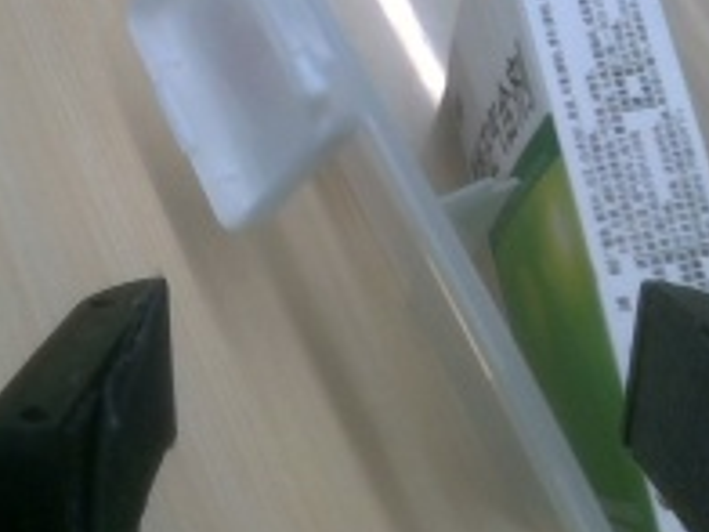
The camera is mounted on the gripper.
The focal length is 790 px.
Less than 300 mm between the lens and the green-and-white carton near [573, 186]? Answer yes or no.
yes

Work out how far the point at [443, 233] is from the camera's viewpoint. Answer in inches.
6.0 in

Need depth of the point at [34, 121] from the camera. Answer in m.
0.256 m

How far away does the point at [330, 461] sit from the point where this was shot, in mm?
235 mm

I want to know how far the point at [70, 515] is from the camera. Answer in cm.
6.7 cm

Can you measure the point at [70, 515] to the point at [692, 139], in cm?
13.2 cm

